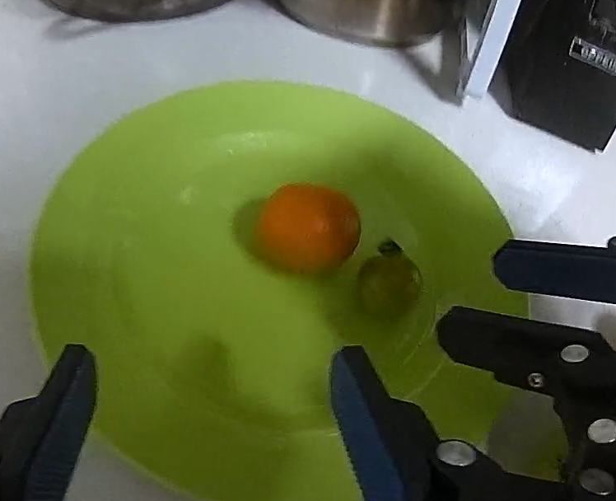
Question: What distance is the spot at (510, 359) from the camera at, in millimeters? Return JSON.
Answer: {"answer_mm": 132}

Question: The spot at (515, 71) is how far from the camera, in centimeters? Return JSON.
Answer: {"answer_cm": 33.0}

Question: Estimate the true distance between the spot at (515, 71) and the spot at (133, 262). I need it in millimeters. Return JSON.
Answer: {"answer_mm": 291}

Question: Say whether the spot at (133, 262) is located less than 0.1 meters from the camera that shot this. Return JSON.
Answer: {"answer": false}

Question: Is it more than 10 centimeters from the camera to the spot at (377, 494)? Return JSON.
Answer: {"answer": false}

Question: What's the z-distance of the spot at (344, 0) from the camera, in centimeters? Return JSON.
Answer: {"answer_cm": 32.8}

